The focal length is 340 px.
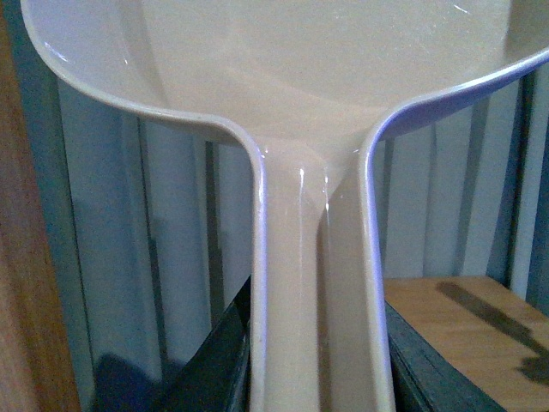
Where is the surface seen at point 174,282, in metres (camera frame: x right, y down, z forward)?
(-0.209, 0.151, 0.716)

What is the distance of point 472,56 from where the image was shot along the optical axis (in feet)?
0.503

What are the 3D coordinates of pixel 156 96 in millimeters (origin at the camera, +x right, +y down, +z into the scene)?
(-57, -56, 166)

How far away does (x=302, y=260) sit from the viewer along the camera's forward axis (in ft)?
0.293

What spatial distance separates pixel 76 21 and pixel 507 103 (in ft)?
2.562

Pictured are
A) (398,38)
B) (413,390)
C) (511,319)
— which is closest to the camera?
(413,390)

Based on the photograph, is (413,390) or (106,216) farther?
(106,216)

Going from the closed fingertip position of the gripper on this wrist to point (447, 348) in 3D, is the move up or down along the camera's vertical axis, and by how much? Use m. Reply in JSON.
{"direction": "down", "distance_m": 0.203}

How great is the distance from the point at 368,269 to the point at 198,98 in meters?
0.130

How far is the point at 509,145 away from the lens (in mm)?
704

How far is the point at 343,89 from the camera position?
16.2 centimetres

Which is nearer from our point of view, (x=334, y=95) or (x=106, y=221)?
(x=334, y=95)

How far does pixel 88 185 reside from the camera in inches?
25.99

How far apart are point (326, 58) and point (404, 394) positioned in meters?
0.148

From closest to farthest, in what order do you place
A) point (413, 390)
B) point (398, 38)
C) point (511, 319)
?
1. point (413, 390)
2. point (398, 38)
3. point (511, 319)

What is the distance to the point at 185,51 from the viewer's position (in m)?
0.176

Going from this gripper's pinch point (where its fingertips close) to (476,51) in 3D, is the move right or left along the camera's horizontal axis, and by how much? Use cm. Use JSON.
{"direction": "right", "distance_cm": 8.3}

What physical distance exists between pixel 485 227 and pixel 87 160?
2.759ft

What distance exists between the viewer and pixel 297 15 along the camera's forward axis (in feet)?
0.567

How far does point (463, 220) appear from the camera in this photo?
0.752 meters

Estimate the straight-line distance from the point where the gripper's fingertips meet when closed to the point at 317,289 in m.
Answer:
0.014

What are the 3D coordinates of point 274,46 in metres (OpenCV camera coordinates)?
(0.000, -0.083, 0.172)

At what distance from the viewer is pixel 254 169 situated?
3.28 inches

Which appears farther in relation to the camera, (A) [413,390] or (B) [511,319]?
(B) [511,319]

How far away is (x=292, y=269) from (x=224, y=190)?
0.600m

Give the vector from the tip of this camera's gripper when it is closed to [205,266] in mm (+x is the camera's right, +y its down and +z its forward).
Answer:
(-153, 95, 615)

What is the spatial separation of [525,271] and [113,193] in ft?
2.879
